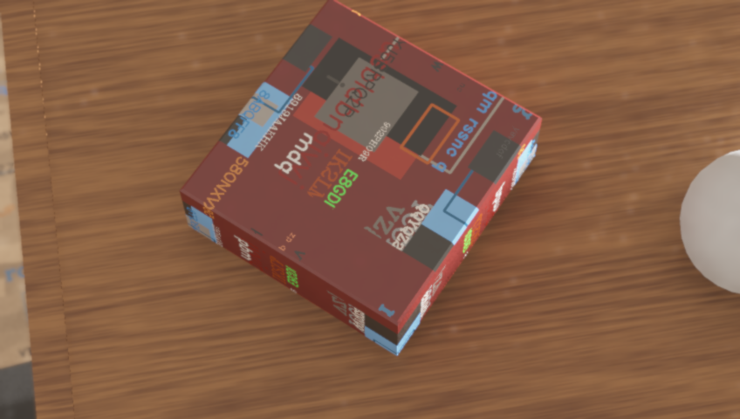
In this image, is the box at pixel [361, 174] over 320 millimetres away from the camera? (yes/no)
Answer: yes
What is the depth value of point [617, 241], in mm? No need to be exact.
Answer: about 498 millimetres
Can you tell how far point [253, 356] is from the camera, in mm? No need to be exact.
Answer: about 484 millimetres
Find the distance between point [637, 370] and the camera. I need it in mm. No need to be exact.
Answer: about 482 millimetres
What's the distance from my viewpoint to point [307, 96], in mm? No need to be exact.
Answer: about 488 millimetres
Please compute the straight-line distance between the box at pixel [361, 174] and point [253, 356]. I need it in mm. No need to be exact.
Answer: about 63 millimetres
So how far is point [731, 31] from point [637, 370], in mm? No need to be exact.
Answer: about 121 millimetres
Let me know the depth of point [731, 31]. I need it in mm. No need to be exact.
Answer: about 528 millimetres
